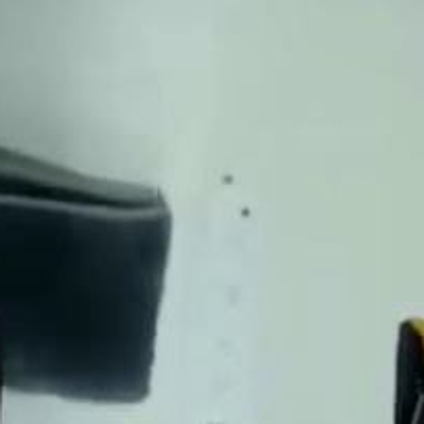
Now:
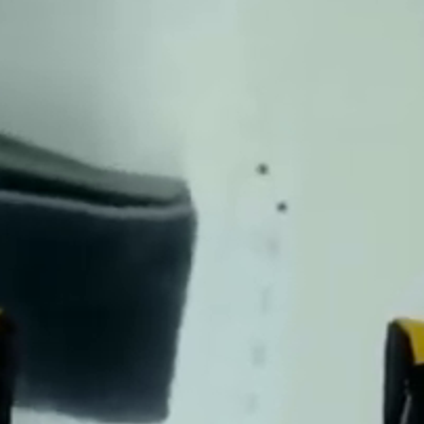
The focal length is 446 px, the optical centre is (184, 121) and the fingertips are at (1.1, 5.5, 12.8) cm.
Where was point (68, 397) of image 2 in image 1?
[56, 377]
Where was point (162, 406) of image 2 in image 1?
[144, 386]
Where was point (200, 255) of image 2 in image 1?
[174, 253]
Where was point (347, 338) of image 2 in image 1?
[314, 333]
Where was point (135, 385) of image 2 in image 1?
[118, 365]
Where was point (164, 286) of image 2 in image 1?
[143, 279]
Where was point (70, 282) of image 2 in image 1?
[59, 269]
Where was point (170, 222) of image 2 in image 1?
[148, 223]
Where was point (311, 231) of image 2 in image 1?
[279, 234]
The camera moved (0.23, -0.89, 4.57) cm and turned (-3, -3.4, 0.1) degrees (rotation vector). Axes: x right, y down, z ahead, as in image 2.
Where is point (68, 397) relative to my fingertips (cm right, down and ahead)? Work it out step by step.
In image 1: (56, 377)
Lens distortion: too large to triangulate
Estimated depth ≈ 23.5 cm
Right of the camera ≈ -7.4 cm
Down from the camera ≈ 17.4 cm
Offset = (right, down, depth) − fingertips = (-7.4, 17.4, 23.5) − (1.1, 5.5, 12.8) = (-8.5, 11.9, 10.7) cm
Between the fingers? no
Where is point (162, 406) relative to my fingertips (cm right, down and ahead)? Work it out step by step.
In image 1: (144, 386)
Lens distortion: too large to triangulate
Estimated depth ≈ 24.3 cm
Right of the camera ≈ -1.4 cm
Down from the camera ≈ 18.2 cm
Offset = (right, down, depth) − fingertips = (-1.4, 18.2, 24.3) − (1.1, 5.5, 12.8) = (-2.5, 12.7, 11.5) cm
Between the fingers? no
